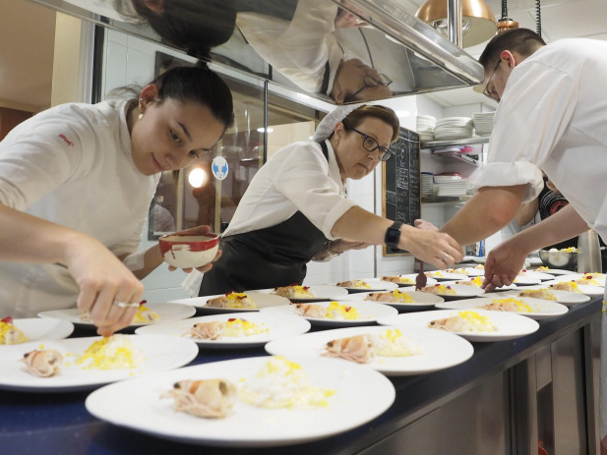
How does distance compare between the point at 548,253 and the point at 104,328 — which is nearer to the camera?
the point at 104,328

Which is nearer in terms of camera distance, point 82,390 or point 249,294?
point 82,390

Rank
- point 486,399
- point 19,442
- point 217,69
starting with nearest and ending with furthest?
point 19,442 → point 486,399 → point 217,69

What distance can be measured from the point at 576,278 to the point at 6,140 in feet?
8.89

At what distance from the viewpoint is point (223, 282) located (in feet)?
7.55

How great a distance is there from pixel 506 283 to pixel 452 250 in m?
0.68

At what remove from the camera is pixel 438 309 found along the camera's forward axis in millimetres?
1588

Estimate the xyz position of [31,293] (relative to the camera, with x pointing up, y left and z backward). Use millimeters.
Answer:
(-224, 920, -1620)

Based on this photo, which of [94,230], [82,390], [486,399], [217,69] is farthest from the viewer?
[217,69]

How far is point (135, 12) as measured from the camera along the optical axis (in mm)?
1361

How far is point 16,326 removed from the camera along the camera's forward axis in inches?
41.4

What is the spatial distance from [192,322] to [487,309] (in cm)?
92

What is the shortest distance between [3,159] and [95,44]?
219cm

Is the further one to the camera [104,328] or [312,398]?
[104,328]

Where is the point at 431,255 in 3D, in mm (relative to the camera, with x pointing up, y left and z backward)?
(-102, -460, -1633)

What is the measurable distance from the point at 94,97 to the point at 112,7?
6.06 feet

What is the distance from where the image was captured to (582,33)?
4.50 m

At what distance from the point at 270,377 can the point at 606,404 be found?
1224mm

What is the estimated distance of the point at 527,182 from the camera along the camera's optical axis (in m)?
1.42

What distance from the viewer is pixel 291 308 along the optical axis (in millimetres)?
1496

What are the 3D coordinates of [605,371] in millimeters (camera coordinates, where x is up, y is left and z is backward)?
(-444, -928, -1369)

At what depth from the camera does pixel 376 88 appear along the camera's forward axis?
7.13ft

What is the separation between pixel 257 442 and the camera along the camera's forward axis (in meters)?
0.51
